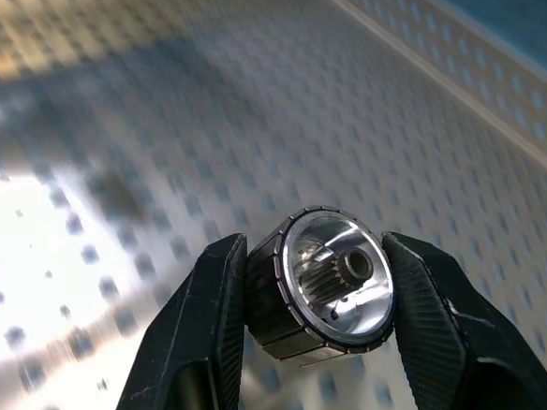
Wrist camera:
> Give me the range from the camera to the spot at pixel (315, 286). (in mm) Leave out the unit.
87
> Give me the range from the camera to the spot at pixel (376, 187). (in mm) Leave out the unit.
181
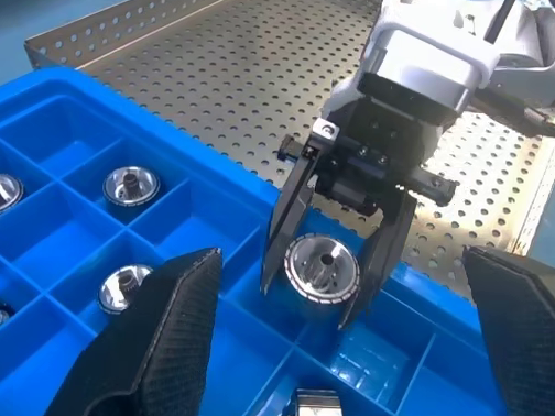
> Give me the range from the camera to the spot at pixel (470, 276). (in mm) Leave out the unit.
97
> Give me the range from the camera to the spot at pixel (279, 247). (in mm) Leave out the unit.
202
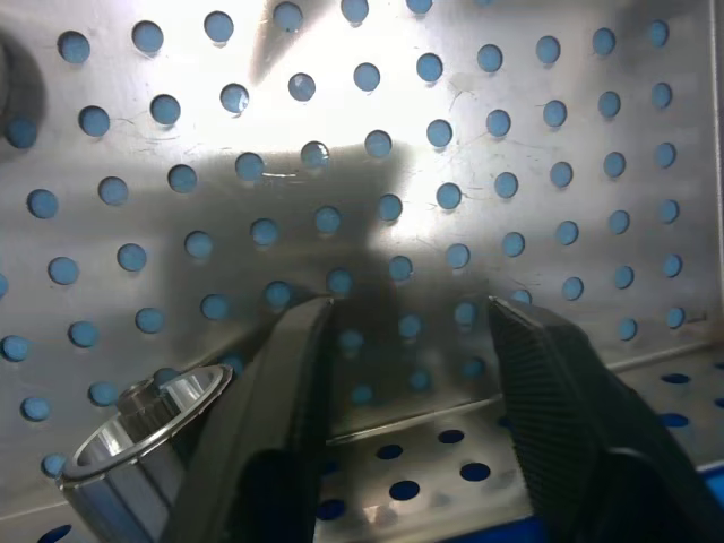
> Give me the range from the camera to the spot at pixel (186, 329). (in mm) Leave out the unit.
106
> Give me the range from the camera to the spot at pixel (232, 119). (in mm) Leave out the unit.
101
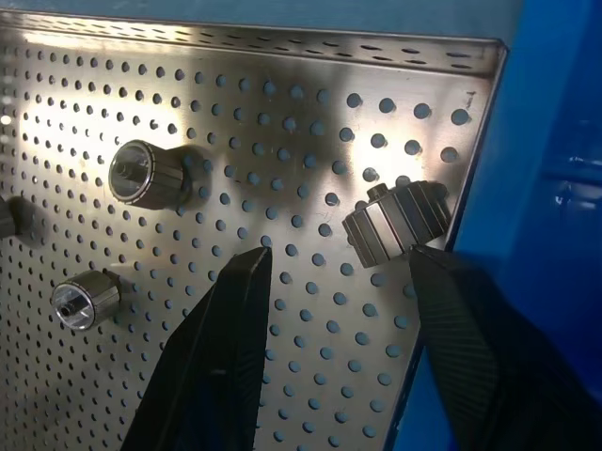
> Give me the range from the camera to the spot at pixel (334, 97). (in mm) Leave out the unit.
172
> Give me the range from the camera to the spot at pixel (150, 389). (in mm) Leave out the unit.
61
